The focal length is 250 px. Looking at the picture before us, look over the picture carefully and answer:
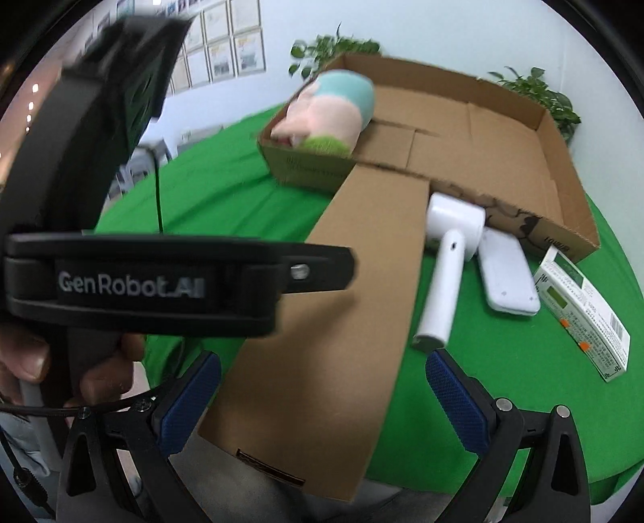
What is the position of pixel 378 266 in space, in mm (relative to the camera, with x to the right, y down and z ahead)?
(38, -5, 157)

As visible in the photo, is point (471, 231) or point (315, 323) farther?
point (471, 231)

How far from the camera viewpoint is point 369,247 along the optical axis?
0.166 meters

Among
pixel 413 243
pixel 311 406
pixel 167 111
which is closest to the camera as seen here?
pixel 311 406

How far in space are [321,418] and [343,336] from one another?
4.5 cm

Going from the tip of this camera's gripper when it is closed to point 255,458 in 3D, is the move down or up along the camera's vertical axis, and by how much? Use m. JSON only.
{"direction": "down", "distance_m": 0.049}

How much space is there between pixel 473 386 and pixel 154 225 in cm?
35.9

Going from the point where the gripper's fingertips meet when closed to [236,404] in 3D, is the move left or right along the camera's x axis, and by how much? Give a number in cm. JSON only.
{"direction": "left", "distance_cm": 4.3}

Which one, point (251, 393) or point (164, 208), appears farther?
point (164, 208)

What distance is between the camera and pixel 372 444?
0.092 m

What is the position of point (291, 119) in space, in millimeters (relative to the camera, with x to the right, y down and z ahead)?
(-34, -187, 258)

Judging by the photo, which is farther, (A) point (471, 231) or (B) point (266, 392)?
(A) point (471, 231)

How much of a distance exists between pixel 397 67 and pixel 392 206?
1.478 ft

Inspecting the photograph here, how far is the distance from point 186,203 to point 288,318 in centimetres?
25.1

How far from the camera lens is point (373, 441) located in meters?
0.093

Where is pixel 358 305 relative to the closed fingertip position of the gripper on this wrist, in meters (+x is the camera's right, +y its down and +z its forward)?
(0.021, -0.018, 0.010)

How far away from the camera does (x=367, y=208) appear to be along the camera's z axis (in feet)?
0.628

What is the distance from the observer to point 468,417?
6.8 cm

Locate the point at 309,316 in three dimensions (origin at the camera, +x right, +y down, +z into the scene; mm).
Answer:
(-6, 24, 136)

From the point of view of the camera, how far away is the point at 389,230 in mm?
176

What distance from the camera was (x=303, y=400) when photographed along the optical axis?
108mm

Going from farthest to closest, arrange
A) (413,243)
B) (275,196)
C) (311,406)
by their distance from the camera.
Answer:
(275,196)
(413,243)
(311,406)

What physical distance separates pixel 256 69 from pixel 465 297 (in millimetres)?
2082

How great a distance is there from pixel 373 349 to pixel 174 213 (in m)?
0.293

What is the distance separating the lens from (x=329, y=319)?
0.135m

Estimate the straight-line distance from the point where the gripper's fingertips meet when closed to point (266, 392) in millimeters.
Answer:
40

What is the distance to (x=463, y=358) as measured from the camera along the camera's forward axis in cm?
16.3
